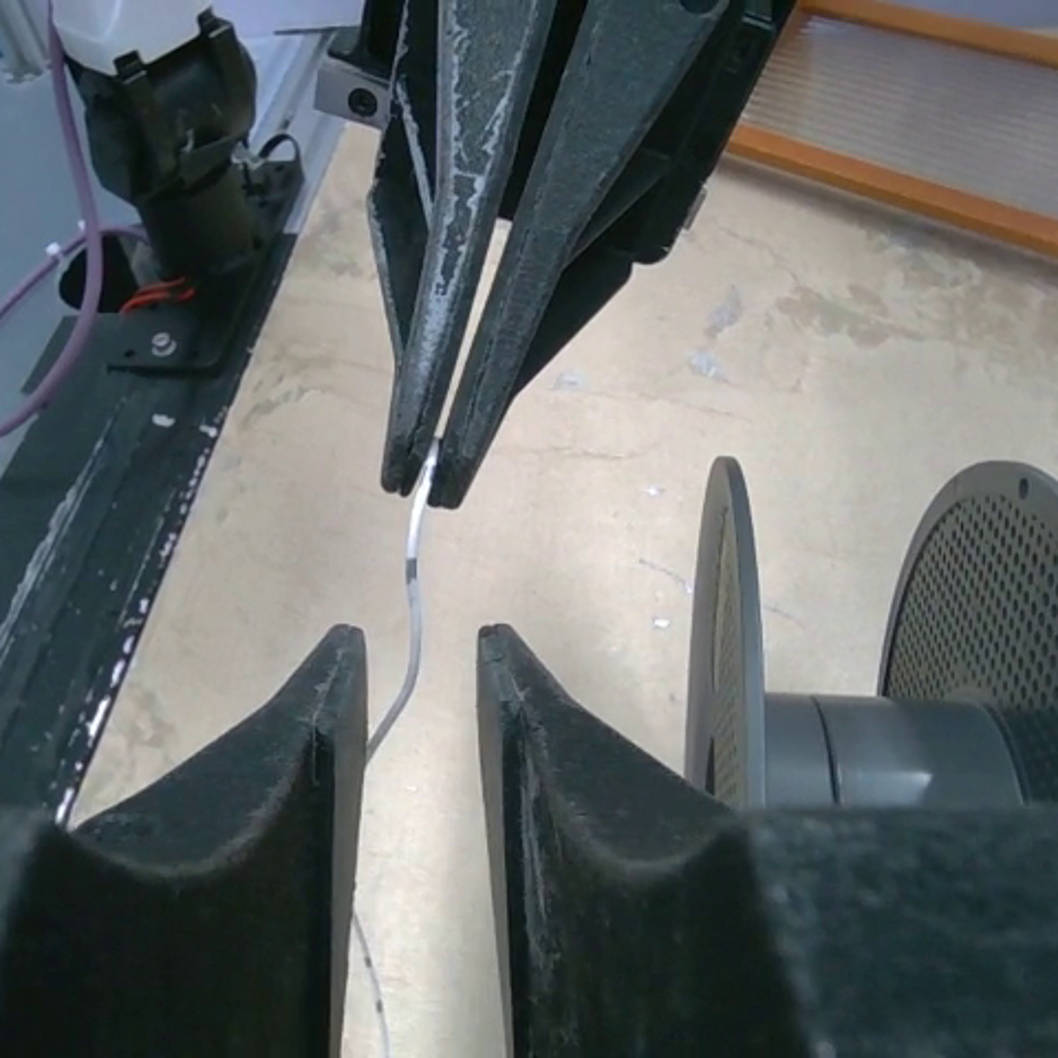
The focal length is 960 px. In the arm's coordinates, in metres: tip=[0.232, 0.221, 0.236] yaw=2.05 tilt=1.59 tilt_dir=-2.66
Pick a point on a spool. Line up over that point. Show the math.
Spool: at (1019, 715)
Going straight down, the gripper lands at: (529, 1011)
Offset right in the picture ≈ 0.119 m
Offset up in the picture ≈ 0.018 m
Picture right, in the arm's axes = (cos(yaw), sin(yaw)) = (cos(2.05), sin(2.05)) = (-0.461, 0.887)
Picture up, in the arm's axes = (-sin(yaw), cos(yaw)) = (-0.887, -0.461)
Move = offset right × picture right + offset up × picture up = 0.119 × (-0.461, 0.887) + 0.018 × (-0.887, -0.461) = (-0.071, 0.097) m
Goal = tip + move = (0.232, 0.221) + (-0.071, 0.097) = (0.161, 0.318) m
Length of the move = √((-0.071)² + 0.097²) = 0.120 m
Lined up to begin with (within 0.02 m)? 0.120 ≥ 0.02, so no
